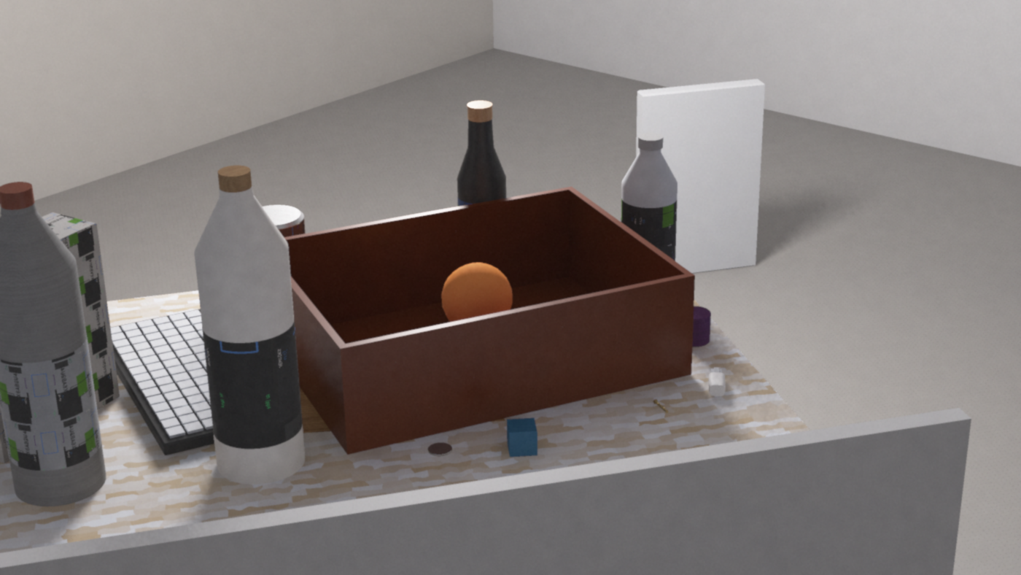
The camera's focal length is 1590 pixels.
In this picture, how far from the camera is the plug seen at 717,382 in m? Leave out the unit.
1.71
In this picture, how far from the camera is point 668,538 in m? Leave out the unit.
1.30
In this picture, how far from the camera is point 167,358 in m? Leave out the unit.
1.77
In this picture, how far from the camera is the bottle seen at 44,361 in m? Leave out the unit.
1.47
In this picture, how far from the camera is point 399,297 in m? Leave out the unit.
1.90
